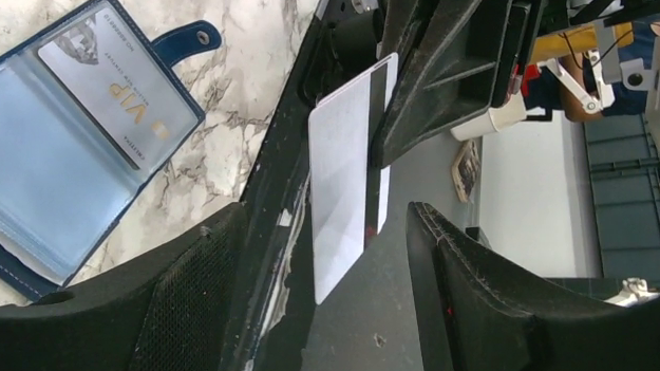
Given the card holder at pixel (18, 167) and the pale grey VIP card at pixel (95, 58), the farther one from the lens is the pale grey VIP card.
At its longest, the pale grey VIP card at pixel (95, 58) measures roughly 9 cm.
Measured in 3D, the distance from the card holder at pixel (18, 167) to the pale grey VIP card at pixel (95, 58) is 8 cm.
